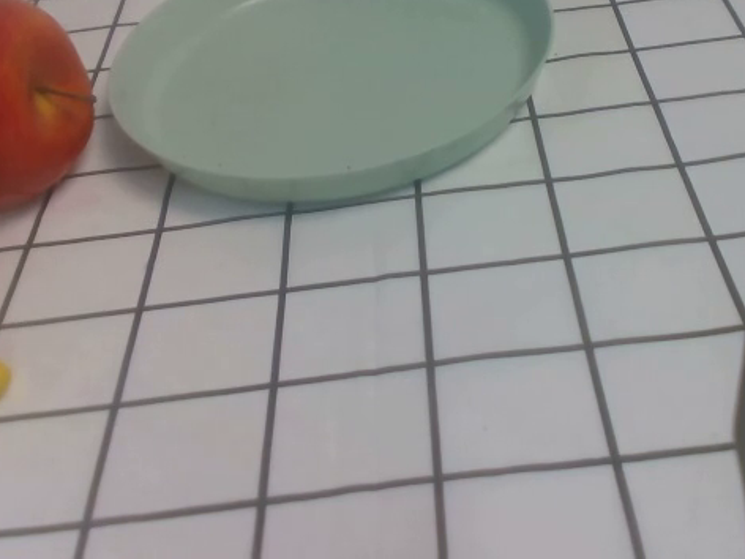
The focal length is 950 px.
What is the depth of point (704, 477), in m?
0.27
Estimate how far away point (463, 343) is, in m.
0.31
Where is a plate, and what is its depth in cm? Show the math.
Position in the image: (332, 70)
Endpoints: (112, 107), (551, 34)
Size in pixels = sqrt((551 - 112)^2 + (107 - 34)^2) = 445 px
Actual size: about 18.6 cm
Distance = focal length * actual size / size in pixels = 950 * 18.6 / 445 = 39.7 cm
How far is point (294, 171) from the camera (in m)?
0.38
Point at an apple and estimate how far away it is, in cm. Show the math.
Position in the image: (22, 112)
Endpoints: (22, 0), (22, 201)
Size in pixels = 201 - 0 = 201 px
Actual size: about 7.5 cm
Distance = focal length * actual size / size in pixels = 950 * 7.5 / 201 = 35.4 cm
